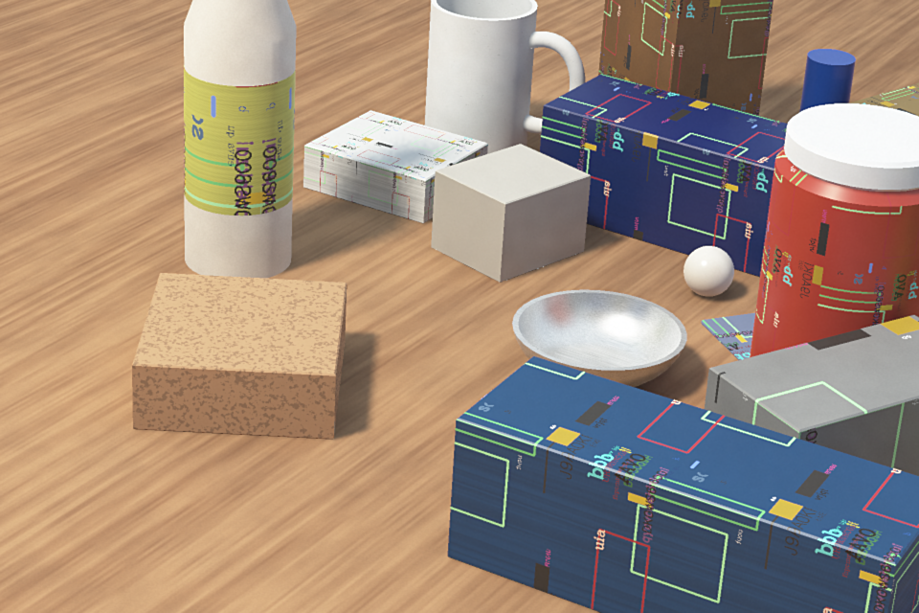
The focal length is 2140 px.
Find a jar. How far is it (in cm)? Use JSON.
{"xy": [840, 226], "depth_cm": 100.8}
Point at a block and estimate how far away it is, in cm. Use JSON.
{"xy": [509, 212], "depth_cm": 118.3}
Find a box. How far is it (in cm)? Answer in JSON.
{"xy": [385, 163], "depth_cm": 127.1}
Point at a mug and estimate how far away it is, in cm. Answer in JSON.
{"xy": [488, 69], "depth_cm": 131.7}
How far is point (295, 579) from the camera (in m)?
0.927
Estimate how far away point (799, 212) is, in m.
1.018
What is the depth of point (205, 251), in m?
1.180
